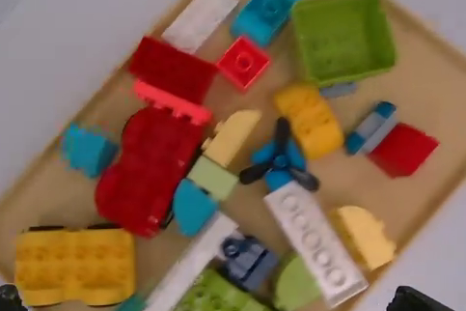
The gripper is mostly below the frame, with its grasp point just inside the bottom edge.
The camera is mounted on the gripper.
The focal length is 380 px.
**Camera view: the long white studded brick located at (316,240) left or right of the gripper? Use a full sentence.**
Compared with the jaws, the long white studded brick located at (316,240) is off to the right.

**Relative to the hand, does the open-topped green box located at (343,35) fall on the left or right? Use a full sentence.**
To reach the open-topped green box located at (343,35), the hand has to go right.

**how much left or right till im lined up with the pale yellow sloped brick located at (232,137)
(Unit: millimetres) Use a full sentence.**
Seen from the wrist camera, the pale yellow sloped brick located at (232,137) is offset from the fingertips by 22 mm right.

**Could you estimate how far the black-bladed propeller located at (280,157) is from the camera? (Unit: millimetres) Use a full sentence.**
Along the camera's viewing axis, the black-bladed propeller located at (280,157) is 288 mm out.

**Left of the end effector or right of it, where's the black-bladed propeller located at (280,157)? Use a full sentence.**
In this image, the black-bladed propeller located at (280,157) sits on the gripper's right.

**Would moving the gripper 300 mm in its pointing direction leave it still before the long white studded brick located at (316,240)?**
no

**Report the depth value at the pale yellow sloped brick located at (232,137). (Unit: millimetres) Use a full sentence.**
Relative to the camera, the pale yellow sloped brick located at (232,137) sits at a depth of 288 mm.

